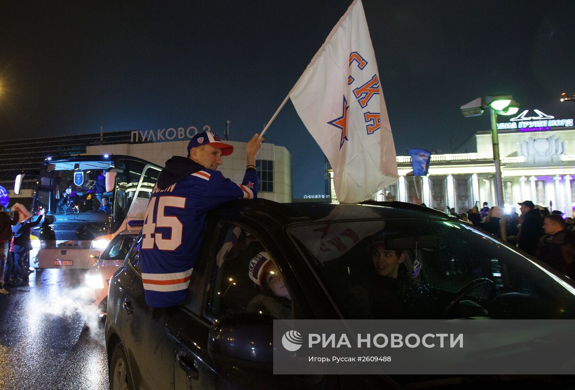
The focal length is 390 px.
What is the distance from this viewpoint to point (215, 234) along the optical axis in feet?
6.92

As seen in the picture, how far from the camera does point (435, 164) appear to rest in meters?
59.3

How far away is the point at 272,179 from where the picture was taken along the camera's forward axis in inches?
1602

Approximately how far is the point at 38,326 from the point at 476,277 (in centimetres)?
619

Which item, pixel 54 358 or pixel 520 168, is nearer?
pixel 54 358

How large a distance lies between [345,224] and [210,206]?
78 cm

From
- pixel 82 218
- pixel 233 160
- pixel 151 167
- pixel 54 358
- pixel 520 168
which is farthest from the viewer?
pixel 520 168

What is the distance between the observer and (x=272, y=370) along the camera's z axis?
137 cm

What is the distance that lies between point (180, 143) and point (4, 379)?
37.8 metres

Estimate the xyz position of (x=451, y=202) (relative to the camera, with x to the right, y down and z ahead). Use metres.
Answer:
(25.00, 1.17, 60.60)

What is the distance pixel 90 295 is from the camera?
6934mm

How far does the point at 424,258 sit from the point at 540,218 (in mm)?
5707

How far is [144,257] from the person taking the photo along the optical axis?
2210 millimetres

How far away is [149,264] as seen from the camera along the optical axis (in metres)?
2.14

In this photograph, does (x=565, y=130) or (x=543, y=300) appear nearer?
(x=543, y=300)

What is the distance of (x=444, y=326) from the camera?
156 cm

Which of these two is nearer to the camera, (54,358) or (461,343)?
(461,343)

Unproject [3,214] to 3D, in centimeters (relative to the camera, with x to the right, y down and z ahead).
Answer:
(-663, 46, 884)

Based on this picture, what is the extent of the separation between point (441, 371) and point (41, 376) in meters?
4.24

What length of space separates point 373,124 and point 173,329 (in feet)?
7.58

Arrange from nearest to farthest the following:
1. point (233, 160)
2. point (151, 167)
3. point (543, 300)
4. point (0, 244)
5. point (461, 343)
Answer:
point (461, 343), point (543, 300), point (0, 244), point (151, 167), point (233, 160)

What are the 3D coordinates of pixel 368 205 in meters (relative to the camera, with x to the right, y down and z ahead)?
(0.50, 0.06, 2.44)

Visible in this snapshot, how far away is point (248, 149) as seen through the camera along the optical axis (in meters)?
3.24
